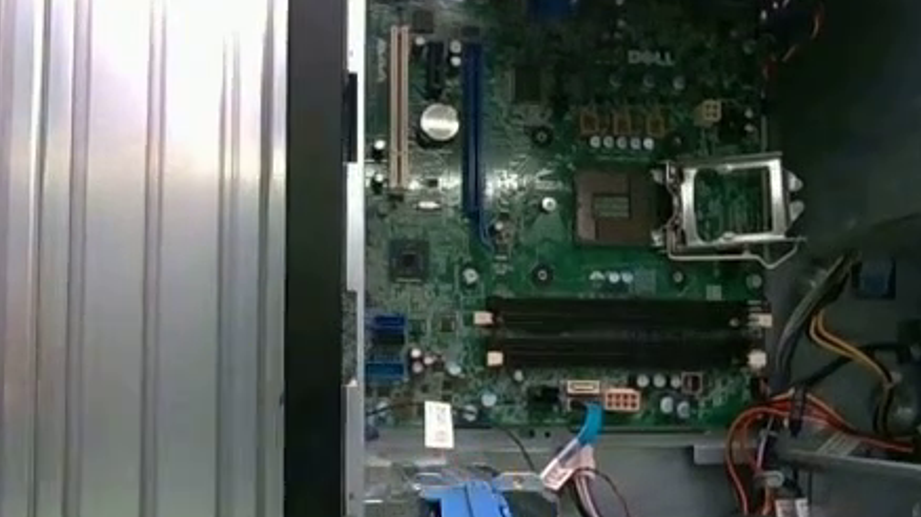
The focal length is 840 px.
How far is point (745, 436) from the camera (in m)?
0.452
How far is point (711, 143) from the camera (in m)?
0.458
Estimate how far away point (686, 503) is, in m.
0.460
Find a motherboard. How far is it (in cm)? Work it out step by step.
Position in the image: (530, 293)
Edges: (565, 13), (565, 423)
Size in pixels = 423 − 13 = 410 px
Real size ≈ 22.4 cm
Distance = focal length × real size / size in pixels = 840 × 22.4 / 410 = 45.9 cm
